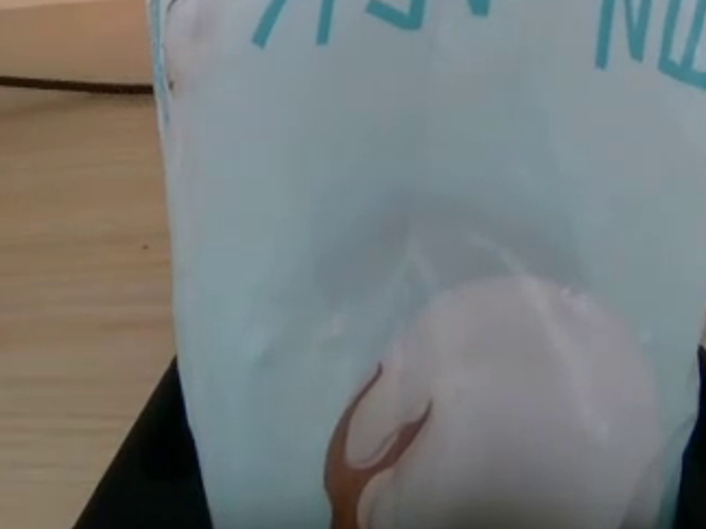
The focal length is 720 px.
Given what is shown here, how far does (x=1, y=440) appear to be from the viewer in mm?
216

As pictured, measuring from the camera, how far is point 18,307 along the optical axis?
0.26m

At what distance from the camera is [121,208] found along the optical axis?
0.29 m

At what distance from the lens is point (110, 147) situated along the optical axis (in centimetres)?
32.2

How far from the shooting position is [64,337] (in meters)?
0.24

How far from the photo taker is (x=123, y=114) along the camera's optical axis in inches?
13.37

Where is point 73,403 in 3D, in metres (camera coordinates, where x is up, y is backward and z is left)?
(-0.043, -0.224, 0.086)

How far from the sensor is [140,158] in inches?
12.34

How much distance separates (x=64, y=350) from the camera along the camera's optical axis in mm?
239

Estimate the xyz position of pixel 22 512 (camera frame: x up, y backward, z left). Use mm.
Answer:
(-69, -198, 91)

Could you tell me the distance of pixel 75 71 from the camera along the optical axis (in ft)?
1.25
